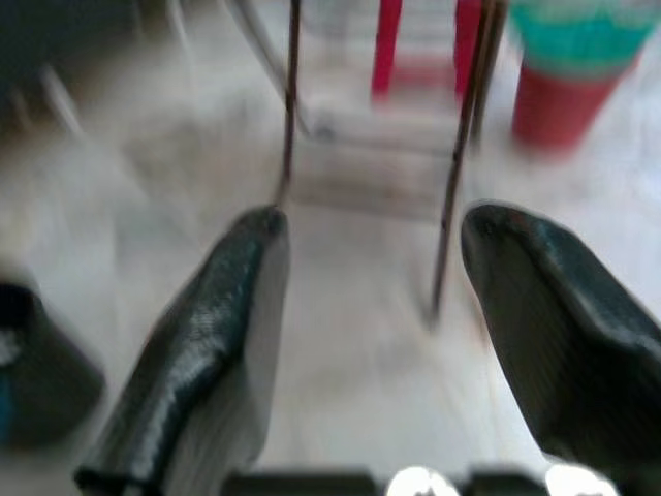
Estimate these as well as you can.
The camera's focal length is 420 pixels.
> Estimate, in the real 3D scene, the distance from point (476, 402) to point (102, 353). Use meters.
0.828 m
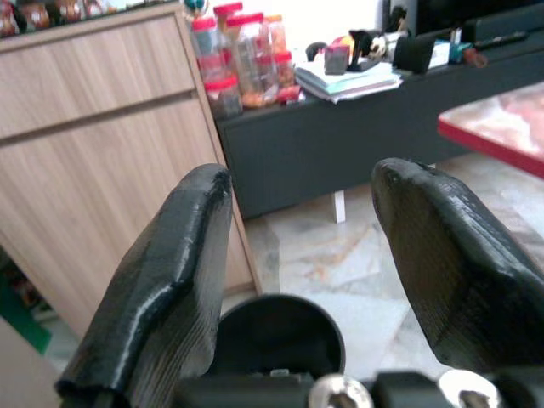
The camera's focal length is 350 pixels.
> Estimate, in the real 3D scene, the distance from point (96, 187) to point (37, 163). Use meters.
0.130 m
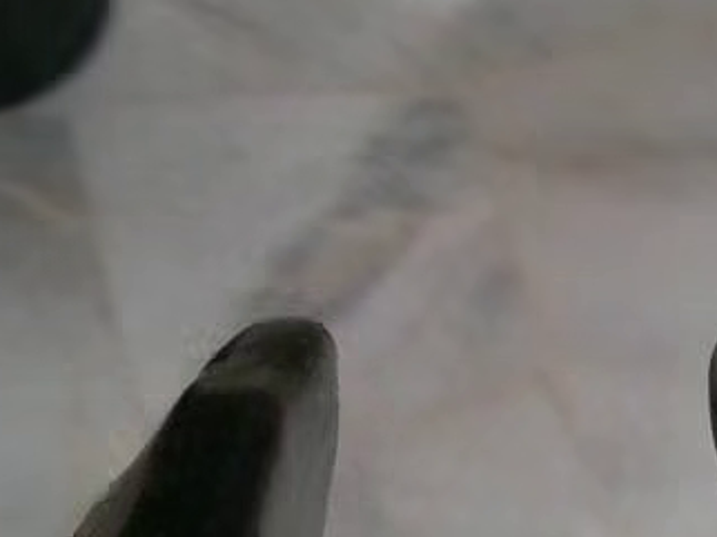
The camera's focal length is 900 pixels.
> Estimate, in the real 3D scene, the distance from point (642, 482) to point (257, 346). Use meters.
0.661 m
